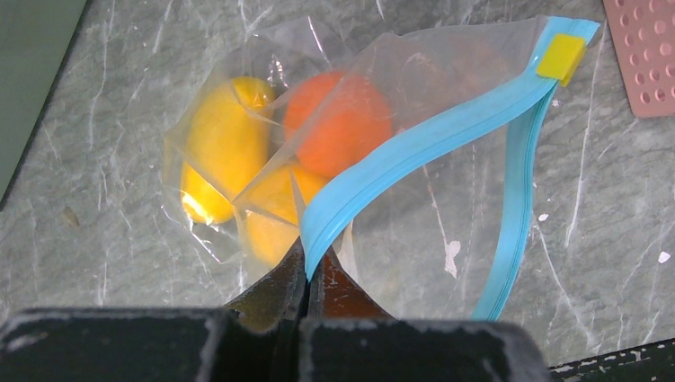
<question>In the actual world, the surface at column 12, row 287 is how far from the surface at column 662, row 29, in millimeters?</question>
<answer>roughly 569 millimeters</answer>
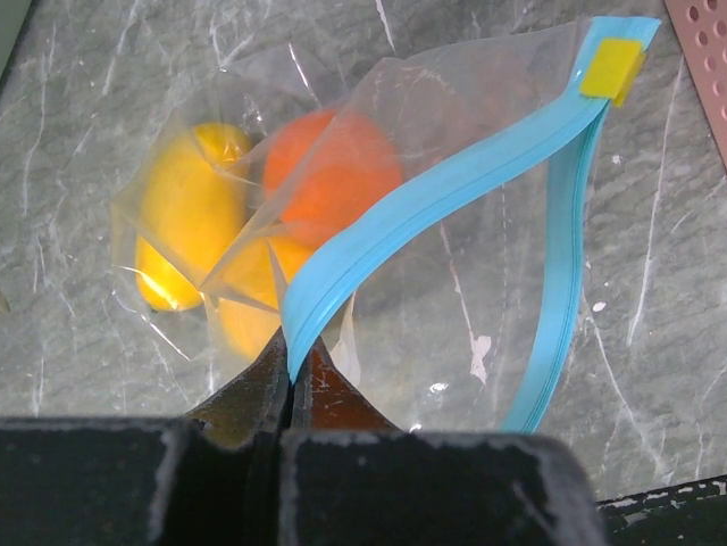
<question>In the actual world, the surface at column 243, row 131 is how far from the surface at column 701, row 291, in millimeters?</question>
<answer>roughly 316 millimeters</answer>
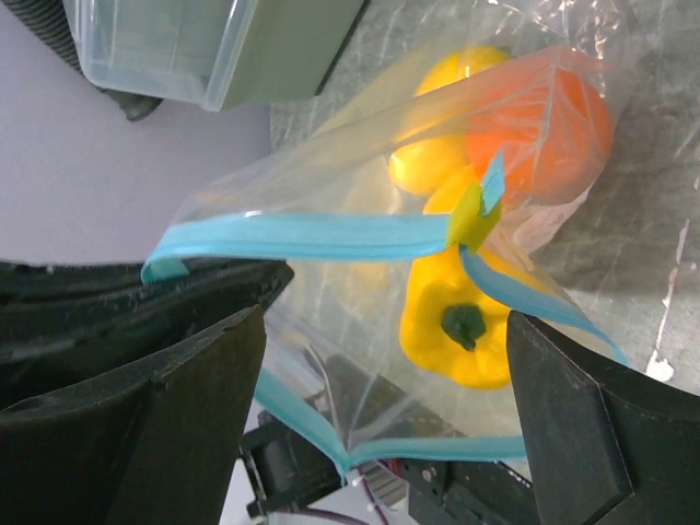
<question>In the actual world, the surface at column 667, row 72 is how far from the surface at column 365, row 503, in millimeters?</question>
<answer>roughly 508 millimeters</answer>
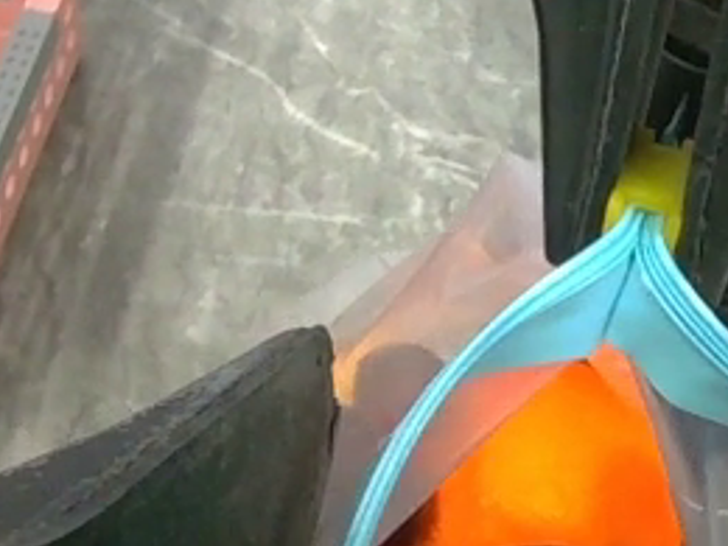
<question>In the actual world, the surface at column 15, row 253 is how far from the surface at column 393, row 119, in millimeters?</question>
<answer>roughly 156 millimeters</answer>
